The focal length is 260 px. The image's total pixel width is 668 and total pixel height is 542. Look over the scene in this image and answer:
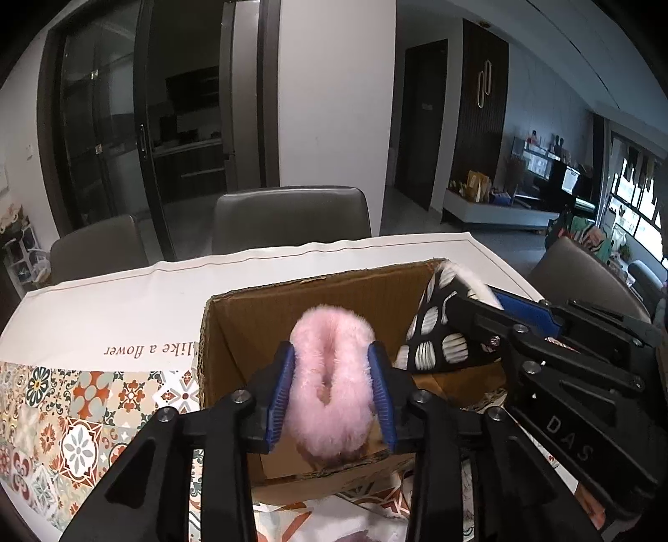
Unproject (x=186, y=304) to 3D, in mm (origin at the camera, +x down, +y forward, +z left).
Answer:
(37, 393, 248)

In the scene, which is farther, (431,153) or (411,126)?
(411,126)

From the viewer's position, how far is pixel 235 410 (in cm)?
6.7

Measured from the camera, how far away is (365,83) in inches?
38.59

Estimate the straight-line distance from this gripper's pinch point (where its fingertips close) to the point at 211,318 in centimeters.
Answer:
10.3

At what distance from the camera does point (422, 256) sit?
20.98 inches

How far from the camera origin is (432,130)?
2.303 metres

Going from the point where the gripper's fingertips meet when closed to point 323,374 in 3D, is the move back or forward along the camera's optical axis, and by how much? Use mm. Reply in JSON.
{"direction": "back", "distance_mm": 28}

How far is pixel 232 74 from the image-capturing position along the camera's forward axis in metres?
0.961

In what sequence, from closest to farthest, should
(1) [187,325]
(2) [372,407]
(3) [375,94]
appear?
(2) [372,407] < (1) [187,325] < (3) [375,94]

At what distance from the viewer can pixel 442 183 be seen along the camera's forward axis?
7.738 ft

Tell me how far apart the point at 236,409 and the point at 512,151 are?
10.597 ft

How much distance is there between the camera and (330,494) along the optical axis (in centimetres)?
17.1

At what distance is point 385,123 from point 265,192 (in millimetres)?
966

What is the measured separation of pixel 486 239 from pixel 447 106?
140.6cm

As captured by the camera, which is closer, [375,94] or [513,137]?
[375,94]

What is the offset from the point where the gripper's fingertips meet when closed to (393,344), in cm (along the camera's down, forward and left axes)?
(3.7, 16.0, -7.4)

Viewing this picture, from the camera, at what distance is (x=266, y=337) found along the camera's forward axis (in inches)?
8.89

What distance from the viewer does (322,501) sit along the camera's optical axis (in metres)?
0.179

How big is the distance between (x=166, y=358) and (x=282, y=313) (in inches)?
9.02

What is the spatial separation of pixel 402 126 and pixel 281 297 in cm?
352.8

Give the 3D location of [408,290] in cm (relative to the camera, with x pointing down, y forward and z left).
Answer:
(0.7, 24.9, -7.8)

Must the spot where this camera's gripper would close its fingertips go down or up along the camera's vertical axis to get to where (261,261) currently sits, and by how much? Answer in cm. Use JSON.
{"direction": "up", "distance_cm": 7.9}

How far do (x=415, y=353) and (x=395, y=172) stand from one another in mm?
3618

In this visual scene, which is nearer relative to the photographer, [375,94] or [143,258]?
[143,258]

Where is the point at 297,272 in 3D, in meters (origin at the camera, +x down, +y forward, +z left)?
(-0.020, 0.476, 0.063)

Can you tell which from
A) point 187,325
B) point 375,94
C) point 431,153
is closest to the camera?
point 187,325
